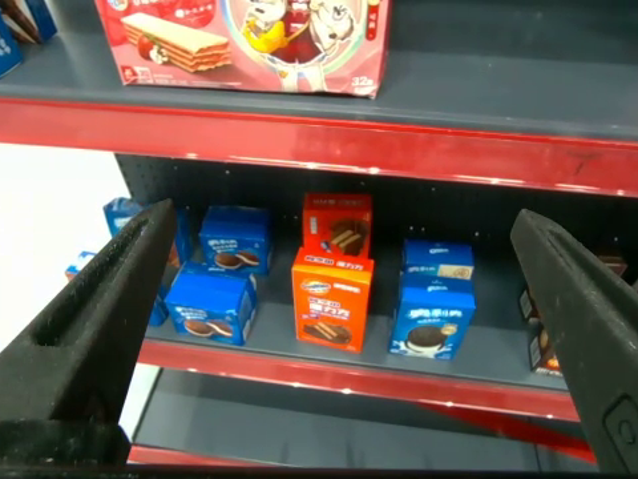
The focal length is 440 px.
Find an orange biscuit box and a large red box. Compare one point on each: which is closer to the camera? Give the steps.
Orange biscuit box: pixel (331, 278), depth ~ 56.5 cm
Large red box: pixel (263, 45), depth ~ 34.1 cm
Compare the depths: 34.1 < 56.5
Answer: large red box
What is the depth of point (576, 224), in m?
0.79
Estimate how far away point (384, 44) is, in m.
0.35
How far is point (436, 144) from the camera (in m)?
0.35
